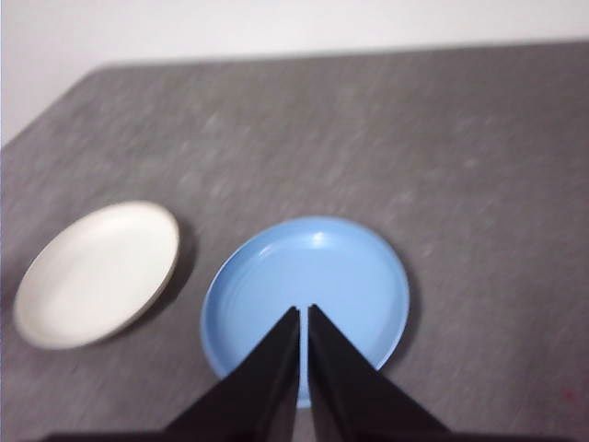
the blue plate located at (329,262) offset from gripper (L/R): right: 3 centimeters
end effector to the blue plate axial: 29 centimeters
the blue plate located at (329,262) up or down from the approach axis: down
